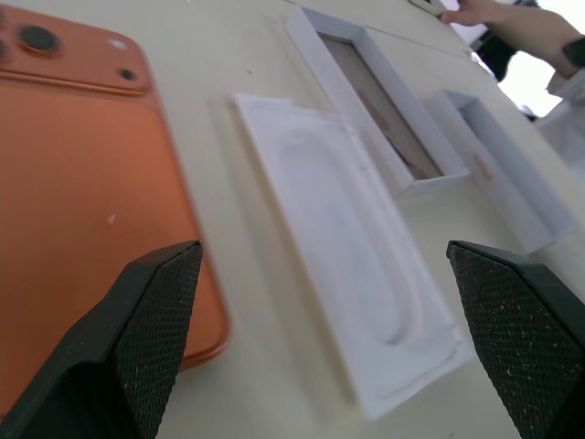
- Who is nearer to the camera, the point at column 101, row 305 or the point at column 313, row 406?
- the point at column 101, row 305
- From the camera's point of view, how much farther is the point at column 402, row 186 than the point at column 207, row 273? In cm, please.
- around 11.3 cm
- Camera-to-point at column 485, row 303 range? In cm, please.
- around 8.4 cm
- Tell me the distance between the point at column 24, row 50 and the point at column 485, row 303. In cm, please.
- around 17.9 cm
